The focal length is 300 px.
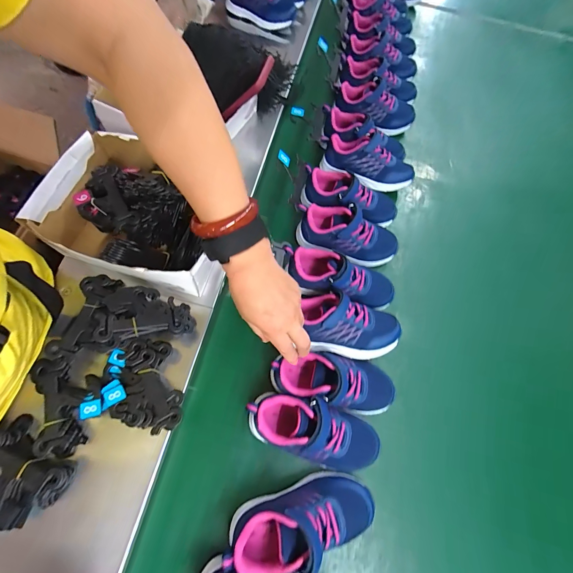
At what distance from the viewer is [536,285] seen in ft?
2.347

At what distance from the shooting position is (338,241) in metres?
0.492

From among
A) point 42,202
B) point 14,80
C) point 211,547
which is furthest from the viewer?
point 14,80

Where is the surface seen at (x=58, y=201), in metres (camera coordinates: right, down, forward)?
(-0.321, -0.119, 0.428)

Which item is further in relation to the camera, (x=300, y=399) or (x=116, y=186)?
(x=116, y=186)

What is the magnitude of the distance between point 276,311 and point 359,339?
0.159 meters

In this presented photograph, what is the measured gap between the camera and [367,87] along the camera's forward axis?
0.607 m

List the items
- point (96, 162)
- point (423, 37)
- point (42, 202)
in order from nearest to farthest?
point (42, 202) < point (96, 162) < point (423, 37)

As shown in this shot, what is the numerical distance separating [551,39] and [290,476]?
122.0 centimetres

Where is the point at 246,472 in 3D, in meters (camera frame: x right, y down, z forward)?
(-0.054, 0.248, 0.405)

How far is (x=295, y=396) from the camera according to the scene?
39.1cm

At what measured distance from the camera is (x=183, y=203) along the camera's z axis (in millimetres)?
431

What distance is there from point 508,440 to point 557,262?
45.3cm

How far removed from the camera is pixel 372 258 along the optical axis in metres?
0.510

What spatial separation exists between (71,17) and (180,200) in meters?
0.239

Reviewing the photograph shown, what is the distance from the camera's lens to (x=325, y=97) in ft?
2.117

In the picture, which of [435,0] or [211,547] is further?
[435,0]

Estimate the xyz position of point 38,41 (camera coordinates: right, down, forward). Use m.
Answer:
(-0.165, -0.163, 0.203)

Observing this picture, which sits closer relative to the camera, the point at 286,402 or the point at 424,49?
the point at 286,402

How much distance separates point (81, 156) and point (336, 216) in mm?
394

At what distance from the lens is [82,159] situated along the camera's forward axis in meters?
0.445

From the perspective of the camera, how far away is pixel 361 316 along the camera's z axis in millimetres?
430

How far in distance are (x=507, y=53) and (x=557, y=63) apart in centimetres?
15.6
